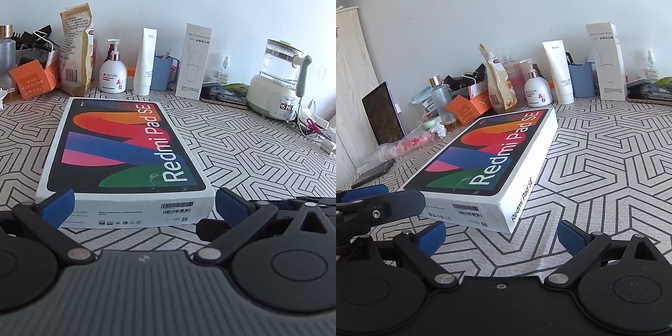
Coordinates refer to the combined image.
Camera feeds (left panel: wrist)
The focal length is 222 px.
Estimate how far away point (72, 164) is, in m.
0.226
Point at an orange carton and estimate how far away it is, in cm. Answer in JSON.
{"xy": [35, 79], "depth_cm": 45.2}
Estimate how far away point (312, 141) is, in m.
0.499
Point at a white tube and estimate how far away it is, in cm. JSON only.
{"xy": [146, 62], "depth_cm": 55.6}
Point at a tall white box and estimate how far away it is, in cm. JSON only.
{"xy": [193, 62], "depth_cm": 58.2}
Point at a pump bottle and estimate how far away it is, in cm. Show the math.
Location: (112, 73)
Edge pixels: (101, 65), (125, 67)
Size in pixels = √((125 − 101)² + (67 − 65)²) = 24 px
True size ≈ 6.4 cm
Depth = focal length × true size / size in pixels = 222 × 6.4 / 24 = 59.2 cm
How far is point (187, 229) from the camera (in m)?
0.219
